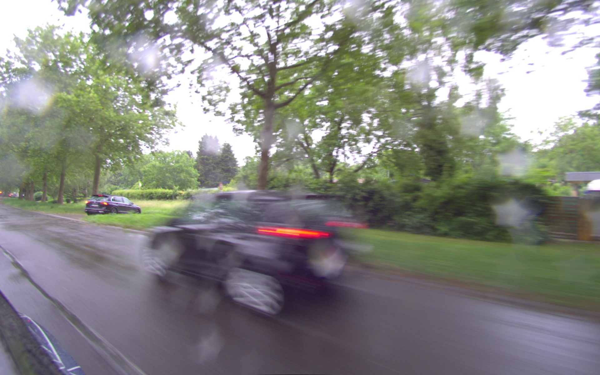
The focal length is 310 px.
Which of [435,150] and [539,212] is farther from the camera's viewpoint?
[435,150]

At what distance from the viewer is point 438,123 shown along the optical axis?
16.6 m

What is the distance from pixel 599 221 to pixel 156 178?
58.7 metres

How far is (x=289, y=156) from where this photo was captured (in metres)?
28.6

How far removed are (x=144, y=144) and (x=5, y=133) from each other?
19694 mm

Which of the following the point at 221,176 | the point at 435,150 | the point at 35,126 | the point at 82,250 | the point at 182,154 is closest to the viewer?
the point at 82,250

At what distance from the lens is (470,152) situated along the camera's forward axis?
1813 cm

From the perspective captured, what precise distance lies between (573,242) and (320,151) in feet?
47.1

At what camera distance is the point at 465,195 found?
16.0m

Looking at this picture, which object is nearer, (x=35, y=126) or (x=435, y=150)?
(x=435, y=150)

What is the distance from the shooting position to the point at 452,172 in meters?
18.5

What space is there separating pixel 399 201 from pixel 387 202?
0.78m

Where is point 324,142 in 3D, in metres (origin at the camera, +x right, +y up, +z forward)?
(2.16, 3.12, 22.86)

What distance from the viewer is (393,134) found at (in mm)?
20692

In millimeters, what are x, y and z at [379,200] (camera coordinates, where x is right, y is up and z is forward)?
(5137, -844, 19074)

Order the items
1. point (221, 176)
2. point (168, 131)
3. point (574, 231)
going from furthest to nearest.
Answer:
point (221, 176) → point (168, 131) → point (574, 231)

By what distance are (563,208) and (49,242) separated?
20.5 m

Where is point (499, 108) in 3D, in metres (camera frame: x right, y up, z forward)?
(11.87, 4.41, 18.08)

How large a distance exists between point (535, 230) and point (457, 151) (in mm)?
5764

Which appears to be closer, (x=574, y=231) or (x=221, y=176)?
(x=574, y=231)

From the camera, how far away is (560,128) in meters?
40.9

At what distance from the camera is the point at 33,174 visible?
49596 mm

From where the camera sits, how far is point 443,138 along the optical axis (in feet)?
57.8
